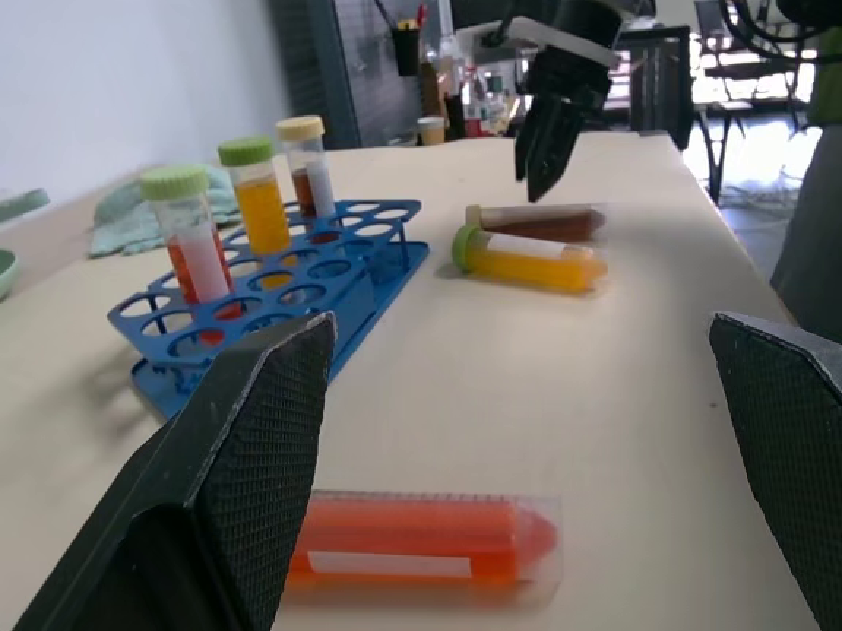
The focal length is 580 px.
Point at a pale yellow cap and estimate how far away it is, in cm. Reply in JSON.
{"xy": [297, 127], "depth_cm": 42.2}
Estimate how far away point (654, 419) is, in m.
0.265
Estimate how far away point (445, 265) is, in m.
0.454
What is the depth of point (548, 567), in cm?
20.1
